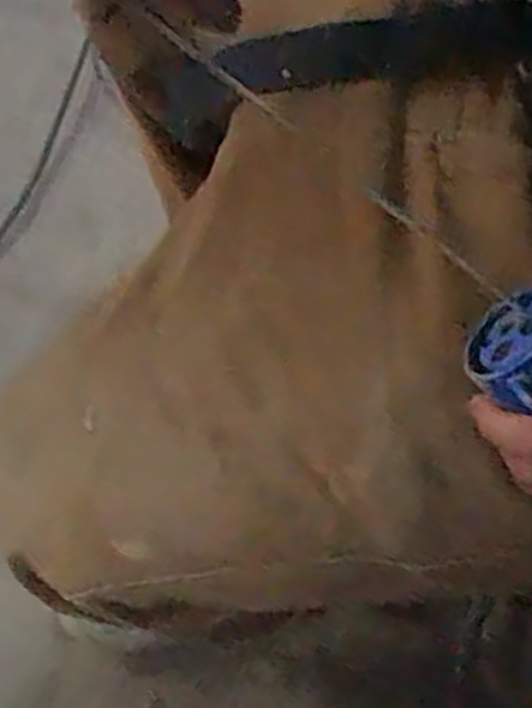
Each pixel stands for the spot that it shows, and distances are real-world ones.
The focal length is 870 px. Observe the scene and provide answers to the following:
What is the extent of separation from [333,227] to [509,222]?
0.085 metres

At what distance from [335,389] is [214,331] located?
0.064 metres

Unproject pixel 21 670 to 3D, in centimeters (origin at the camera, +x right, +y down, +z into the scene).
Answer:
(-23.5, 30.3, 82.0)

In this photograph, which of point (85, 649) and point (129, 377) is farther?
point (85, 649)

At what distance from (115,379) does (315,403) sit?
9.4cm

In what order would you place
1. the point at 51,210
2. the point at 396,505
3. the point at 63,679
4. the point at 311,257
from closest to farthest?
the point at 396,505 → the point at 311,257 → the point at 63,679 → the point at 51,210

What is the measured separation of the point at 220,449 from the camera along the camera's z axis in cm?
38.8

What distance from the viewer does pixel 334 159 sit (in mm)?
439

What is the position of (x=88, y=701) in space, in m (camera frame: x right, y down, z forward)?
(-0.171, 0.334, 0.818)

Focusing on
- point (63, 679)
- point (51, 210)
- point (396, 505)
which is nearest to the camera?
point (396, 505)

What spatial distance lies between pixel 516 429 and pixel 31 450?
22.8cm

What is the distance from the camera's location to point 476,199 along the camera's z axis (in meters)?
0.427

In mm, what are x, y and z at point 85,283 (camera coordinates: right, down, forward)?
(-191, -74, 939)

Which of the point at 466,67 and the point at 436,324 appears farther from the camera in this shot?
the point at 466,67

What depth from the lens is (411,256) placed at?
413 mm

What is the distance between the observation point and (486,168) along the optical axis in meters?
0.432

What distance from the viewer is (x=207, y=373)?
0.401 metres

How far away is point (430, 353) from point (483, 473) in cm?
5.8

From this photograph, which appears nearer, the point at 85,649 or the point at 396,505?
the point at 396,505

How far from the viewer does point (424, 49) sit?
17.78 inches

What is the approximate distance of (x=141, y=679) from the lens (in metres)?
0.831

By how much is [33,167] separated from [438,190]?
654 mm

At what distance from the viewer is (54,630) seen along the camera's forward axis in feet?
2.735
